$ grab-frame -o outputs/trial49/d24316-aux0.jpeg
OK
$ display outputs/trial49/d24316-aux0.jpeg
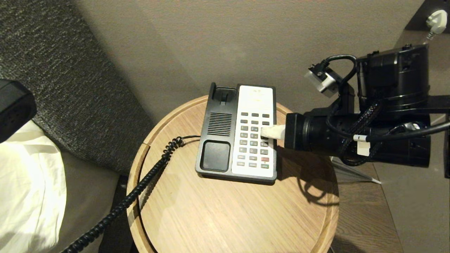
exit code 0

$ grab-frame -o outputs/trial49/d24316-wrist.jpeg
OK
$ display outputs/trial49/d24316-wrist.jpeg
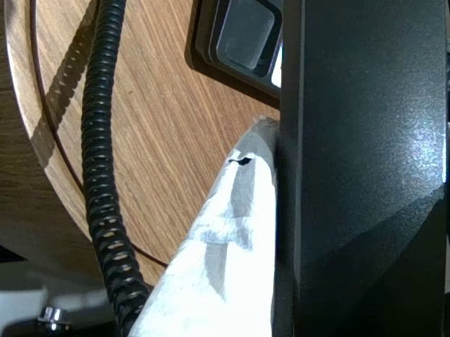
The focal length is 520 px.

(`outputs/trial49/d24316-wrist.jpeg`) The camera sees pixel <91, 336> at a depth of 0.72 meters.
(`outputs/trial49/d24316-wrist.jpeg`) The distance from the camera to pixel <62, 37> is 0.33 meters.
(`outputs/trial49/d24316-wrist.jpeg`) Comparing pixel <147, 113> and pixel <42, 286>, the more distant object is pixel <42, 286>.
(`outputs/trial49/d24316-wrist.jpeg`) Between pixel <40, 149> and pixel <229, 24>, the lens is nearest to pixel <40, 149>.
